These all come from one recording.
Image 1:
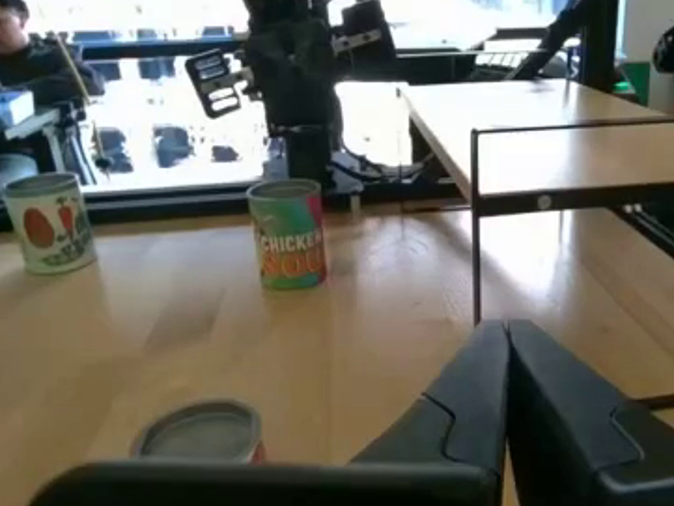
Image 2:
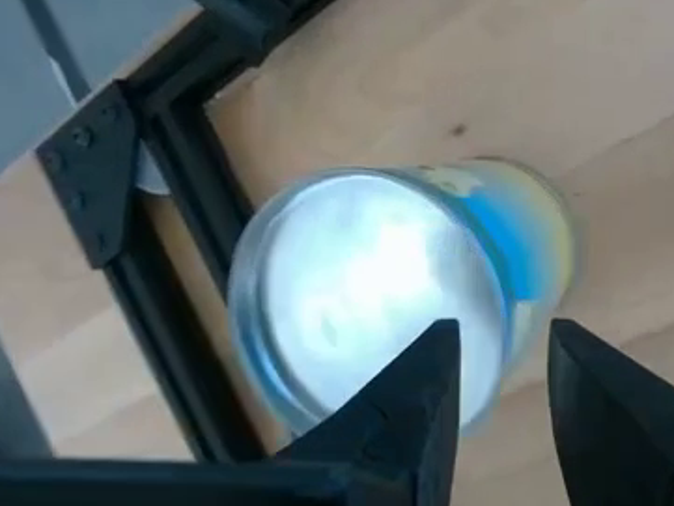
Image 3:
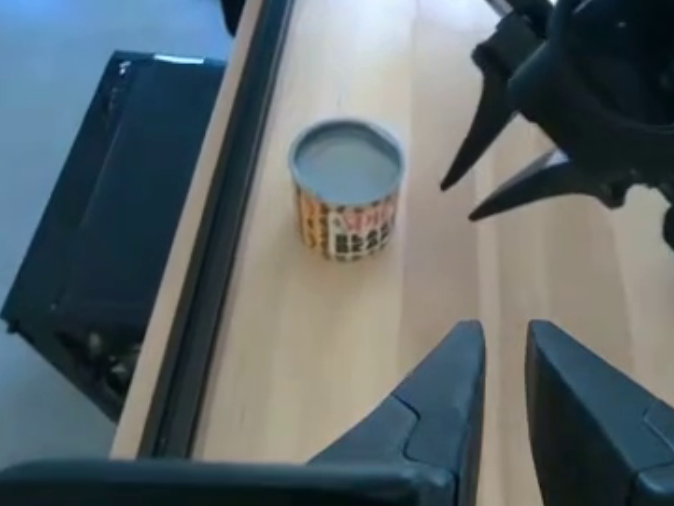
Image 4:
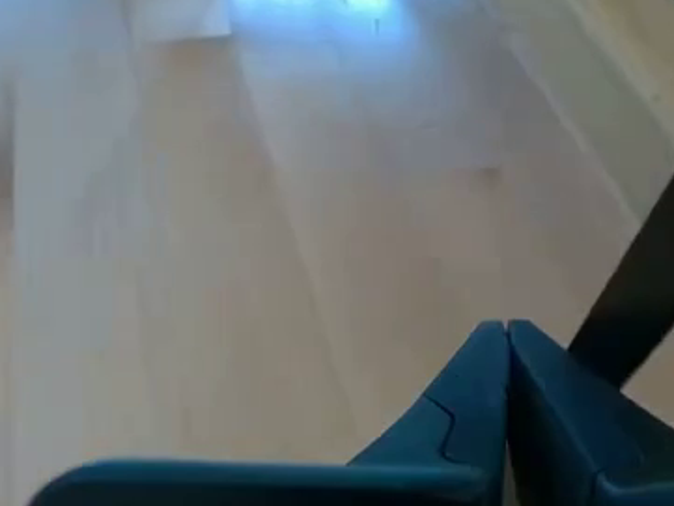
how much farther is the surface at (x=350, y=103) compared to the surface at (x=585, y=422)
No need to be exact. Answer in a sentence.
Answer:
The range offset of the surface at (x=350, y=103) beyond the surface at (x=585, y=422) is 23 centimetres.
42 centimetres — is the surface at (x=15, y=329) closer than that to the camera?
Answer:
yes
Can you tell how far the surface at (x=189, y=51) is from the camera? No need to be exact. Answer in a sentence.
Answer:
The camera depth at the surface at (x=189, y=51) is 31 centimetres.
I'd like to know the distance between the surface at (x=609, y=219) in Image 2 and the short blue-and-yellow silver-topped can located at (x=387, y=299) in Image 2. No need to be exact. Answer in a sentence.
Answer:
In the real scene, the surface at (x=609, y=219) in Image 2 and the short blue-and-yellow silver-topped can located at (x=387, y=299) in Image 2 are separated by 10 centimetres, point to point.
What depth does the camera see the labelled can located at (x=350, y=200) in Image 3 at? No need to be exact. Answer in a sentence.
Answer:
From the lens, the labelled can located at (x=350, y=200) in Image 3 is about 34 centimetres away.
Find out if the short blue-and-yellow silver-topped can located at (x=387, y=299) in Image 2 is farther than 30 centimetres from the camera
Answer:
no
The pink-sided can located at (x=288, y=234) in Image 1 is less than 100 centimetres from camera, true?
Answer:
yes
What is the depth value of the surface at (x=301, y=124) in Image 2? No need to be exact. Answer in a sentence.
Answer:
Looking through the camera, the surface at (x=301, y=124) in Image 2 is about 25 centimetres away.
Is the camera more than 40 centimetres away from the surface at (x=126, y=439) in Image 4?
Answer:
no
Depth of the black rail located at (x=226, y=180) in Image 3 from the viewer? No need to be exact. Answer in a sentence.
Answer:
From where the picture was taken, the black rail located at (x=226, y=180) in Image 3 is about 40 centimetres away.
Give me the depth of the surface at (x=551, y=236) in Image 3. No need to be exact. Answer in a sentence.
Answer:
The picture puts the surface at (x=551, y=236) in Image 3 at a depth of 39 centimetres.
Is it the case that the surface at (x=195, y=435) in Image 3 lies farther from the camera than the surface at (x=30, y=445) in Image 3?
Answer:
no
